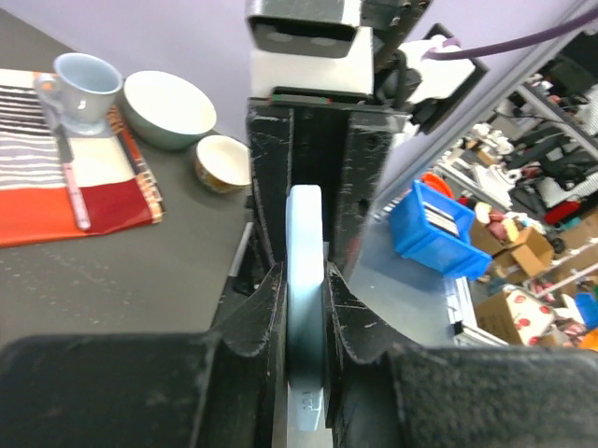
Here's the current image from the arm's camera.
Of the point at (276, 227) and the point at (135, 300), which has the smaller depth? Closer: the point at (276, 227)
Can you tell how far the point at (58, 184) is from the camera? Around 50.4 centimeters.
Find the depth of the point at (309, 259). 11.8 centimeters from the camera.
